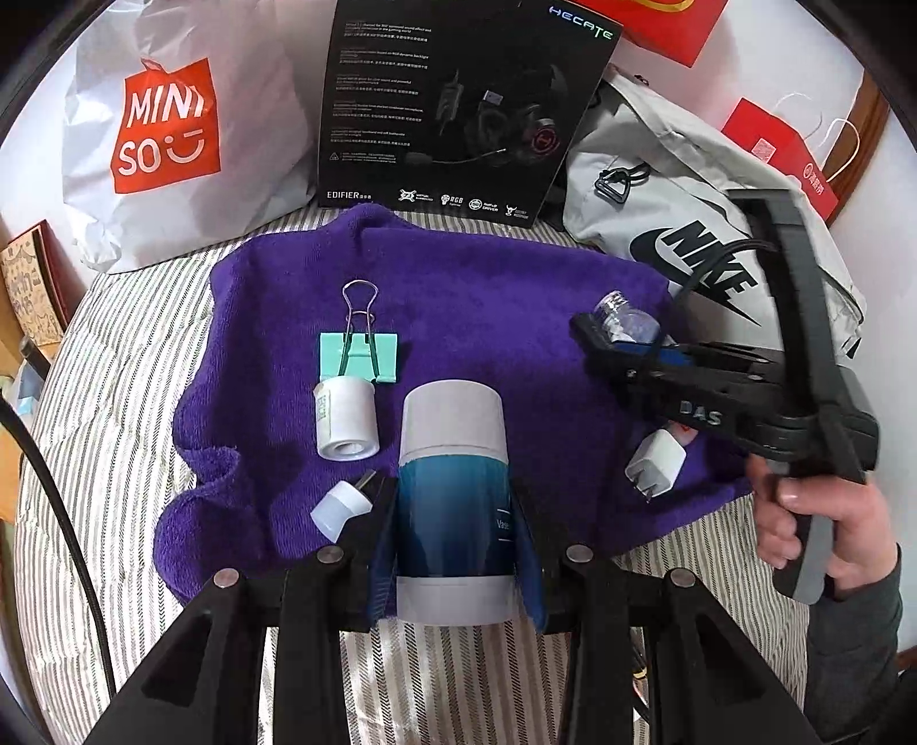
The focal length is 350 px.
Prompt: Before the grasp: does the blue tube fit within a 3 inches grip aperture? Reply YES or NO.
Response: YES

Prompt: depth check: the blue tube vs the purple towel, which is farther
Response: the purple towel

